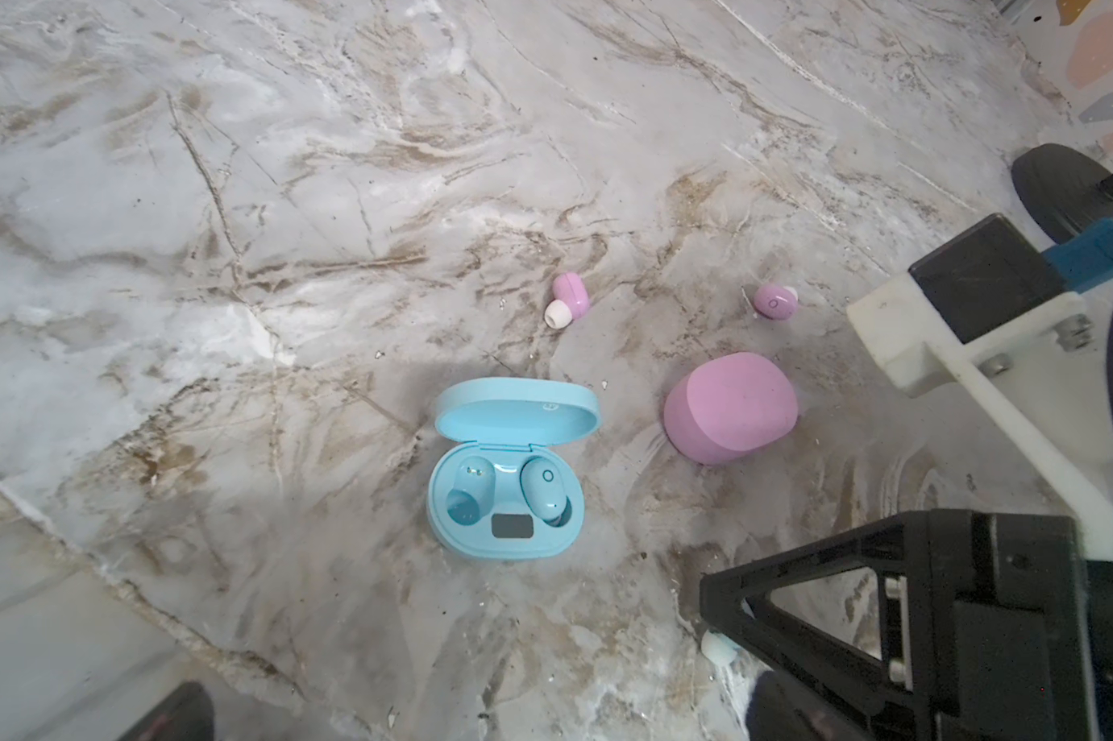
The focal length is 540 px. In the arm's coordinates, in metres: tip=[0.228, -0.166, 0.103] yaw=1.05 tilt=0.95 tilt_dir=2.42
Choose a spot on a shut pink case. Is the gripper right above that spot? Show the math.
Shut pink case: at (731, 406)
Where the gripper would land: (393, 708)
Offset right in the picture ≈ 0.133 m
Offset up in the picture ≈ 0.105 m
Picture right, in the arm's axes = (cos(yaw), sin(yaw)) = (cos(1.05), sin(1.05)) = (0.498, 0.867)
Picture up, in the arm's axes = (-sin(yaw), cos(yaw)) = (-0.867, 0.498)
Move = offset right × picture right + offset up × picture up = 0.133 × (0.498, 0.867) + 0.105 × (-0.867, 0.498) = (-0.025, 0.168) m
New position = tip + move = (0.228, -0.166) + (-0.025, 0.168) = (0.203, 0.002) m
Length of the move = √((-0.025)² + 0.168²) = 0.170 m
Lined up (within 0.02 m)? 0.170 ≥ 0.02, so no
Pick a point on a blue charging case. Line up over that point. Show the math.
Blue charging case: at (509, 533)
Where the gripper would land: (393, 708)
Offset right in the picture ≈ 0.034 m
Offset up in the picture ≈ 0.051 m
Picture right, in the arm's axes = (cos(yaw), sin(yaw)) = (cos(1.05), sin(1.05)) = (0.498, 0.867)
Picture up, in the arm's axes = (-sin(yaw), cos(yaw)) = (-0.867, 0.498)
Move = offset right × picture right + offset up × picture up = 0.034 × (0.498, 0.867) + 0.051 × (-0.867, 0.498) = (-0.027, 0.055) m
New position = tip + move = (0.228, -0.166) + (-0.027, 0.055) = (0.201, -0.111) m
Length of the move = √((-0.027)² + 0.055²) = 0.061 m
Lined up already (within 0.02 m)? 0.061 ≥ 0.02, so no
